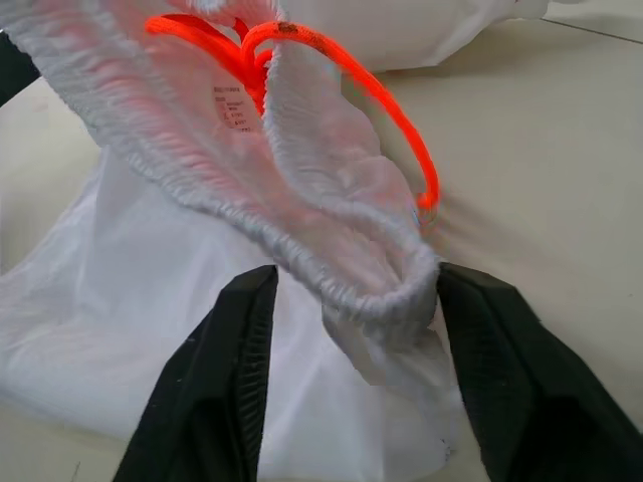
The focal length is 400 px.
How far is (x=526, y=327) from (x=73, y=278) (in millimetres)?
240

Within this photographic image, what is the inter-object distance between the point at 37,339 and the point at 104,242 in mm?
62

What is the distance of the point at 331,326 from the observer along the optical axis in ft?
0.28

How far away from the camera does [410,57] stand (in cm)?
23.1

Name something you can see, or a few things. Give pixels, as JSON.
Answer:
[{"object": "orange drawstring", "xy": [371, 84]}]

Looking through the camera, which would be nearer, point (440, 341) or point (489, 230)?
point (440, 341)

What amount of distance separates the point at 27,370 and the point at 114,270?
0.207 feet

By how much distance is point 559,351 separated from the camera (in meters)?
0.06

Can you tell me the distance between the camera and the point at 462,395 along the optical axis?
0.08m

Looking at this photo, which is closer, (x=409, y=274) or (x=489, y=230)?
(x=409, y=274)

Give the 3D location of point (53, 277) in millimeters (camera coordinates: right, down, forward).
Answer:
(-158, 23, 233)

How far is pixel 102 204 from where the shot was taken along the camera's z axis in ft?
0.79

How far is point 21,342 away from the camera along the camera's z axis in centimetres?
20.8

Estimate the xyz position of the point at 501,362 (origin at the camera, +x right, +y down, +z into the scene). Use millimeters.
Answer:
(31, 21, 66)

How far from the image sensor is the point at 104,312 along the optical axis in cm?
21.2

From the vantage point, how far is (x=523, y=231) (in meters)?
0.15

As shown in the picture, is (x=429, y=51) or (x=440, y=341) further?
(x=429, y=51)
